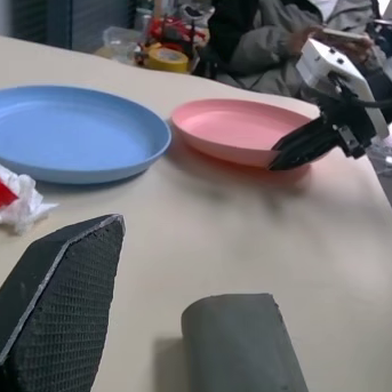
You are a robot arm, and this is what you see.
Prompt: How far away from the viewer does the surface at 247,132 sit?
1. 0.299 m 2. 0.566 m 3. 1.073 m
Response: 2.

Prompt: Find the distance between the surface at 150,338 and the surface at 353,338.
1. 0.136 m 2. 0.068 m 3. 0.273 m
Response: 1.

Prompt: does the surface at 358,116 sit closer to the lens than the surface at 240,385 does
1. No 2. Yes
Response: 1.

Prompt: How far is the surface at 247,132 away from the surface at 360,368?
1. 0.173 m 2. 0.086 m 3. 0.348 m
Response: 3.

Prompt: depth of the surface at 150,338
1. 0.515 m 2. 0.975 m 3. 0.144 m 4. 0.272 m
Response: 4.

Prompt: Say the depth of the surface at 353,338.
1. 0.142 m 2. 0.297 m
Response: 2.

